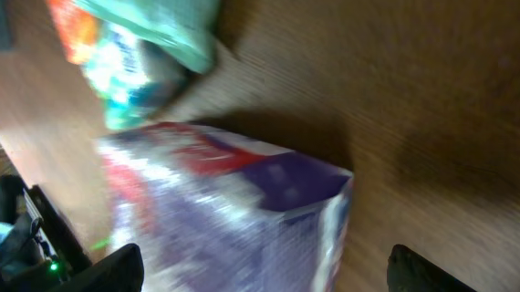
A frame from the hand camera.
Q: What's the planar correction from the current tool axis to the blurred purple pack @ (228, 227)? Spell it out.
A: One centimetre left and one centimetre up
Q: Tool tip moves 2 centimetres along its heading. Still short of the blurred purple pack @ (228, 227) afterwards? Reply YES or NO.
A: NO
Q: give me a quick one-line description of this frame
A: A blurry wrist-camera view of a brown wooden-looking surface with a purple, red and white printed packet at the bottom, green and orange items at the top left, and dark gripper parts along the lower edge.
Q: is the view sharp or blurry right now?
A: The view is blurry, with most of the printing unreadable.
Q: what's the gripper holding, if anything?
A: Nothing clearly held
